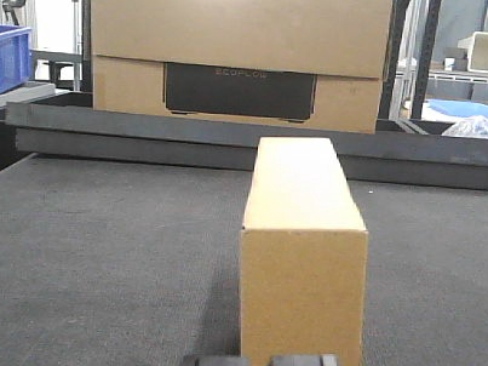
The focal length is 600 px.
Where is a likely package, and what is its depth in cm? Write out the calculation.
Pixel: (254, 51)
Opposite edges: (92, 37), (385, 63)
Span in pixels = sqrt((385 - 92)^2 + (63 - 37)^2) = 294 px
Physical span ≈ 46.8 cm
Depth = focal length * physical span / span in pixels = 600 * 46.8 / 294 = 95.5 cm
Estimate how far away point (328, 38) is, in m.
0.95
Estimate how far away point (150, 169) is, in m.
0.97
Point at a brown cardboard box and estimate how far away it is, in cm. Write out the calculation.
Pixel: (303, 238)
Opposite edges: (241, 263), (364, 269)
Span in pixels = sqrt((364 - 241)^2 + (269 - 263)^2) = 123 px
Physical span ≈ 5.5 cm
Depth = focal length * physical span / span in pixels = 600 * 5.5 / 123 = 26.8 cm
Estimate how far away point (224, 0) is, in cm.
93.1
